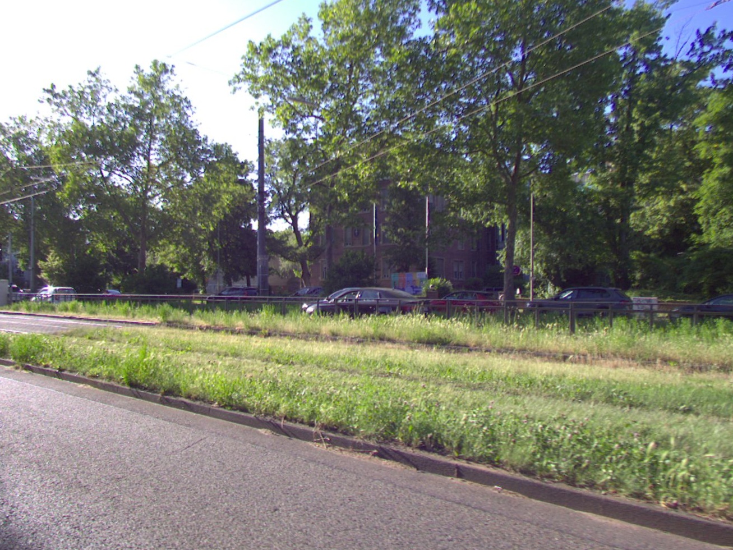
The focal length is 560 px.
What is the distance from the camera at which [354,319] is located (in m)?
15.0

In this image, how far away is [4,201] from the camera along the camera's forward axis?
51.7 m

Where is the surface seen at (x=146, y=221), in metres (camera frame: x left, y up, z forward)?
(17.82, 4.21, 43.58)

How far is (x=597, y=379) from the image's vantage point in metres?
8.23

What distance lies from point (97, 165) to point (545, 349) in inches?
1527

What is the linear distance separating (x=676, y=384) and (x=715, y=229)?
1767 inches

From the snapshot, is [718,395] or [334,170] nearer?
[718,395]

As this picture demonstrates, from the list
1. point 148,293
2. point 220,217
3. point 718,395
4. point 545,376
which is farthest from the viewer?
point 220,217

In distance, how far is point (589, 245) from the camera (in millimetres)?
39922

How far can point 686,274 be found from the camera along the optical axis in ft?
114

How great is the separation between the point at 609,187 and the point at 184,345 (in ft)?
120

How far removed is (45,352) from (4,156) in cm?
5105

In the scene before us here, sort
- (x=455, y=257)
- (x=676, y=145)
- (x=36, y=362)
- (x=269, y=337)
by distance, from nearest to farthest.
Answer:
(x=36, y=362) < (x=269, y=337) < (x=676, y=145) < (x=455, y=257)

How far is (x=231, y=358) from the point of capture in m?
10.6

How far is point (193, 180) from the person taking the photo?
39908 mm

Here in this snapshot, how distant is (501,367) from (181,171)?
3978cm

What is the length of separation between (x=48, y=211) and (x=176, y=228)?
15046mm

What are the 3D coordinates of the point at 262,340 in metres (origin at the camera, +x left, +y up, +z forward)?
(2.64, -1.62, 13.92)

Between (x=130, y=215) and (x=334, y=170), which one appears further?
(x=130, y=215)

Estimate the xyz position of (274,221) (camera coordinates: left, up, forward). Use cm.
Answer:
(949, 533, 5676)

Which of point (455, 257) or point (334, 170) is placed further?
point (455, 257)

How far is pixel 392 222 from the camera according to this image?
186ft

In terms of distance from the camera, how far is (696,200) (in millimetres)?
52551
